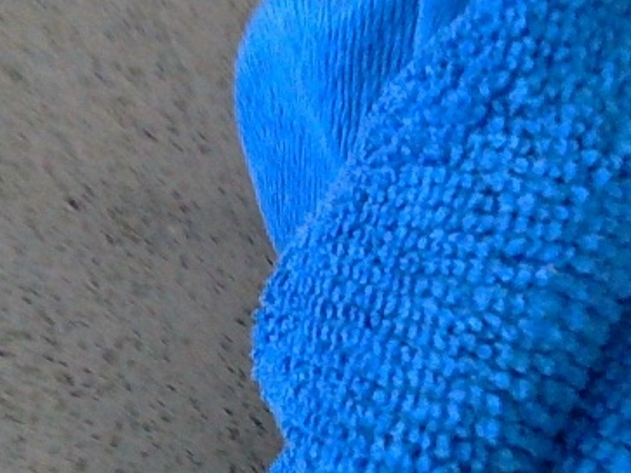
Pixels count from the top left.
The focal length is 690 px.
> From where this photo was taken, how far away is the spot at <440, 134>?
(A) 6.2 centimetres (B) 3.5 centimetres (C) 2.0 centimetres
A
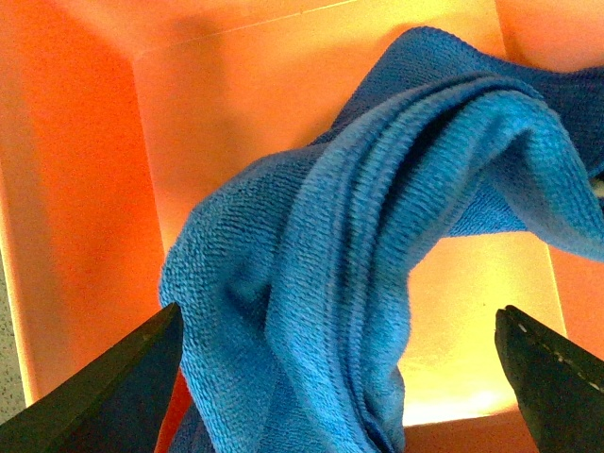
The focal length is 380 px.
> From where this photo was taken, how far away is the spot at <274, 88>?
(A) 23.0 centimetres (B) 32.5 centimetres (C) 16.3 centimetres (D) 45.8 centimetres
A
